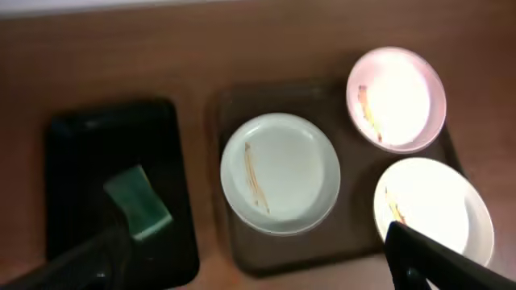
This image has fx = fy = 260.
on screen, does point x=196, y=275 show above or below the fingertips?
Below.
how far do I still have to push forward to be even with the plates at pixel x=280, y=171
297mm.
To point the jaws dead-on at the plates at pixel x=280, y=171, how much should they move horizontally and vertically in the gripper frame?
Right by 37mm / down by 155mm.
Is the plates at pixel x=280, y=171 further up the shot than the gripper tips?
Yes.
